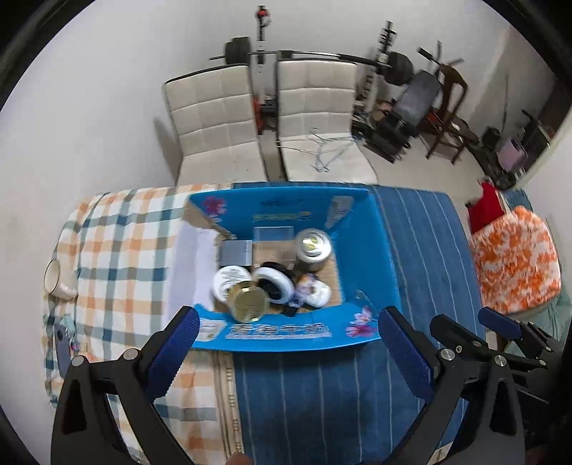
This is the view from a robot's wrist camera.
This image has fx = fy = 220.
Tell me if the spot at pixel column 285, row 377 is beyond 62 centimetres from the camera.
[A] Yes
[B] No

[B] No

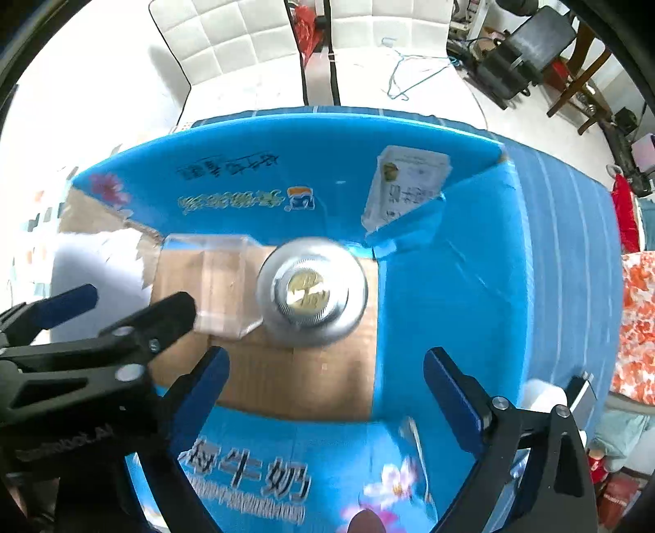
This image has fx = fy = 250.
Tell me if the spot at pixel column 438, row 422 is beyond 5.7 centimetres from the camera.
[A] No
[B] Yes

[B] Yes

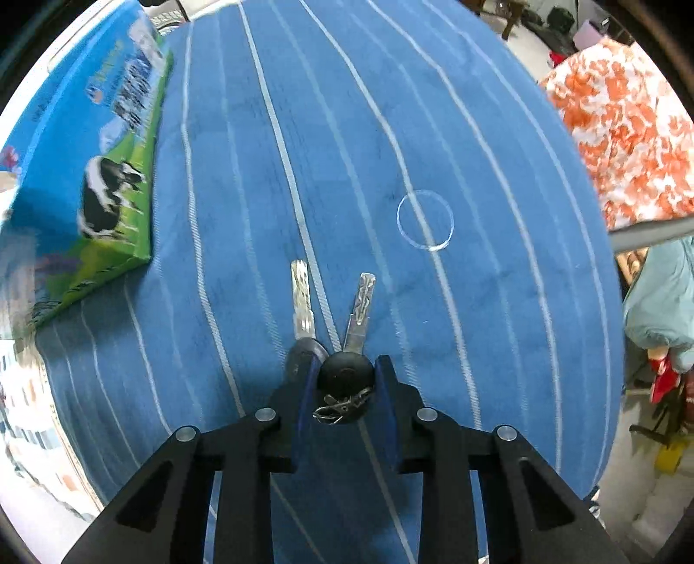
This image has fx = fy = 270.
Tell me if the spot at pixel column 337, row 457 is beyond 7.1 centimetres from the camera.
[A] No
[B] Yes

[B] Yes

